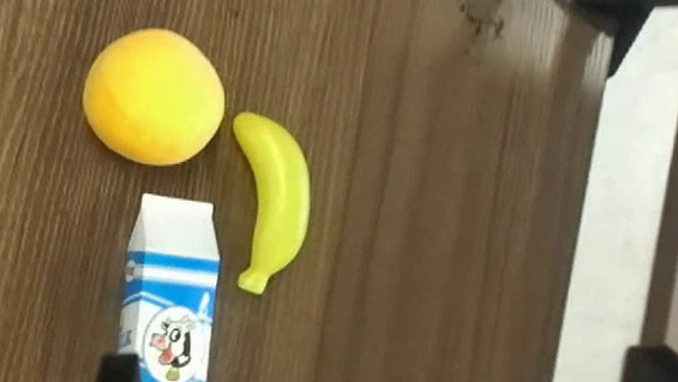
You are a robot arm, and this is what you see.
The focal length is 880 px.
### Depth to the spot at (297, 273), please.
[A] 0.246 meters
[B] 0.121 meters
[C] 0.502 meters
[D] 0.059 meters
C

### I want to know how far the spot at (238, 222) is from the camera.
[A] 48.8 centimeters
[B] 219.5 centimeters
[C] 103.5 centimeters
A

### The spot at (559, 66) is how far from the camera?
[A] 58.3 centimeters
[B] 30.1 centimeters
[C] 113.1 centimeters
A

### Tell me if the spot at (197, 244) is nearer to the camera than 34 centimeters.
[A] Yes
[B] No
B

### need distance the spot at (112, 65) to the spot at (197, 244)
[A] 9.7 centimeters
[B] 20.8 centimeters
A

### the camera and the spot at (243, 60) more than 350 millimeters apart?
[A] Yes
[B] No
A

